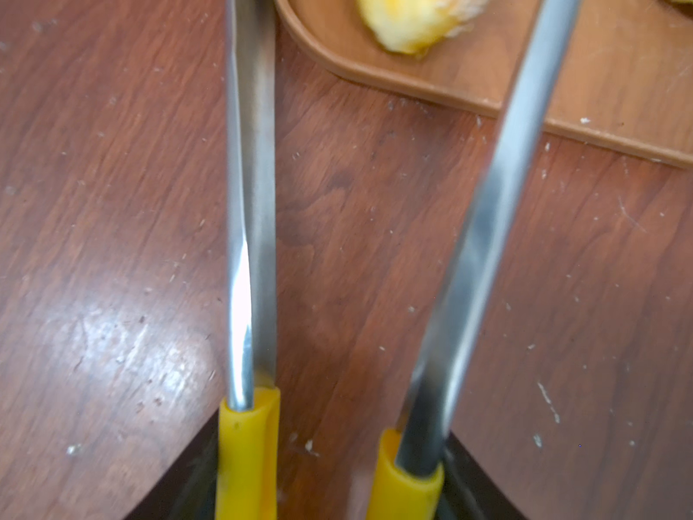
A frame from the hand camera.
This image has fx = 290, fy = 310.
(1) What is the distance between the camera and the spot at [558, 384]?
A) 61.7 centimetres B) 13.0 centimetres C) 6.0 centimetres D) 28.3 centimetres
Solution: B
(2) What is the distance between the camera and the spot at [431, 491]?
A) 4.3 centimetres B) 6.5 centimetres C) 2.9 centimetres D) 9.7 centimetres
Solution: B
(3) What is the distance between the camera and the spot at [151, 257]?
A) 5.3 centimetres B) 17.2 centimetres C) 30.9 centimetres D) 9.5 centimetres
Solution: D
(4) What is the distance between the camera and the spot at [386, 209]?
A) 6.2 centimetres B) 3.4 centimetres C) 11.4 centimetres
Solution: C
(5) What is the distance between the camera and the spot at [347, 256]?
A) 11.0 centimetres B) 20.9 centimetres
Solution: A
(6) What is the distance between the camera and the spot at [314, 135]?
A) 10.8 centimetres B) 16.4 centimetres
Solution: A
